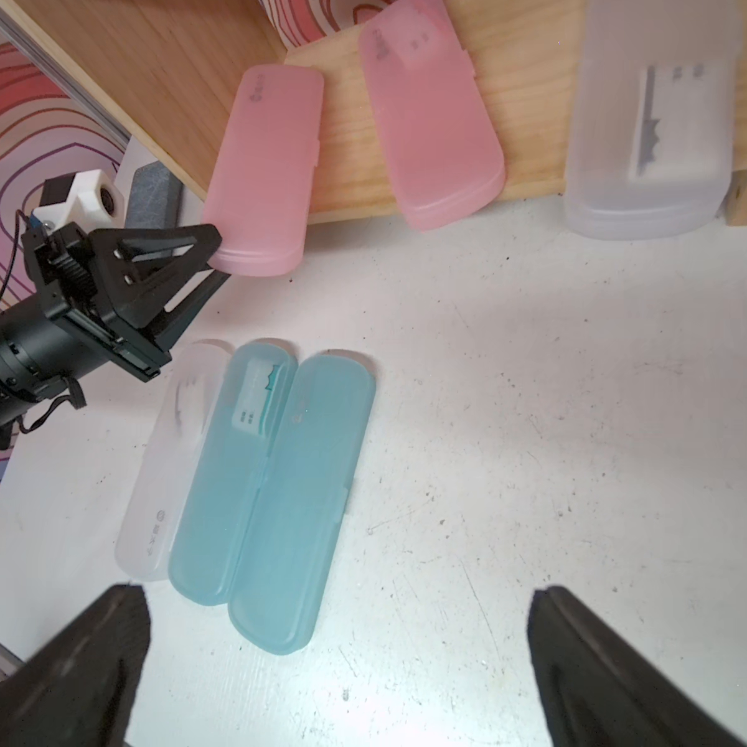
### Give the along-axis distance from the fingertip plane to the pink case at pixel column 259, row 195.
The pink case at pixel column 259, row 195 lies ahead of the gripper tips, along the gripper axis, by 27.9 centimeters.

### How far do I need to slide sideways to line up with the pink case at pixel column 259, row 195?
Centering the tool tip on the pink case at pixel column 259, row 195 calls for a sideways translation of 6.8 centimeters left.

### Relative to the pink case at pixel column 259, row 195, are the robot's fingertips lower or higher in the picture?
The robot's fingertips are lower in the picture.

